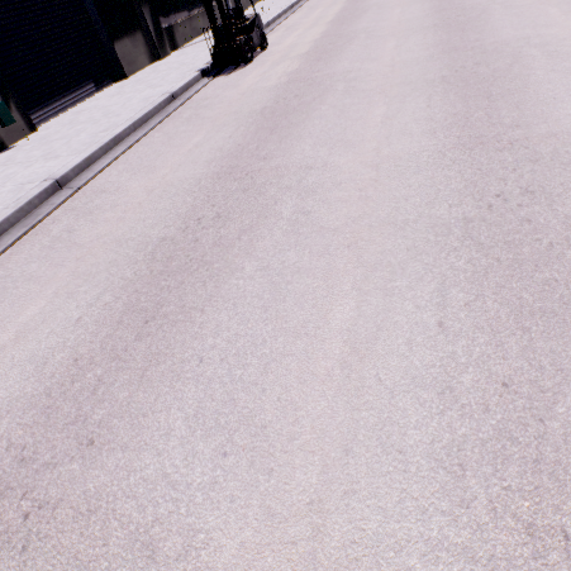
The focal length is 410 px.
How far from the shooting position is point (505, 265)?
3.59 metres

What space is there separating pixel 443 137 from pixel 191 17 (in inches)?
742

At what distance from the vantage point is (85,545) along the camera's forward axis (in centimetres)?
267

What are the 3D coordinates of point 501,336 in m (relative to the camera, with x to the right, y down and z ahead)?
(1.63, 0.37, 3.06)

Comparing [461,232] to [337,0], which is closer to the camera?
[461,232]

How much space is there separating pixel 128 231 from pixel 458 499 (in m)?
5.22

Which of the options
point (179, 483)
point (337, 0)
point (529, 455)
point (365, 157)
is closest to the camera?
point (529, 455)

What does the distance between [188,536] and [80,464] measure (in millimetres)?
1121

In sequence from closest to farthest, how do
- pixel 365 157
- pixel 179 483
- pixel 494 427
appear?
pixel 494 427
pixel 179 483
pixel 365 157

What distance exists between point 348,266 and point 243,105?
694 centimetres

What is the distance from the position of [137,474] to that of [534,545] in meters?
2.46

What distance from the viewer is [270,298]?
4020mm

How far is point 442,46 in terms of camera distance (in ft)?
30.5

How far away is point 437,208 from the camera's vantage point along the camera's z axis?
4477 mm

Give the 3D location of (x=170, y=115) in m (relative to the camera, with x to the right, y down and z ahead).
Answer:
(-3.00, -4.44, 10.35)

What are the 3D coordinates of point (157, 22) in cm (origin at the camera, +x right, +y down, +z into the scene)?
(-536, -1105, 1643)

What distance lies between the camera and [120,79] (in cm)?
1505

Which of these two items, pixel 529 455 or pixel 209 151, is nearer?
pixel 529 455

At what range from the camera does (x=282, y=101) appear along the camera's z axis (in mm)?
8932

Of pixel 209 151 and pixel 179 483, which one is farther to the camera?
pixel 209 151

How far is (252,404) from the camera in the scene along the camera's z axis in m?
3.15

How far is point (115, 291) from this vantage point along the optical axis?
15.6ft

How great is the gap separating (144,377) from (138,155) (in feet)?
20.8
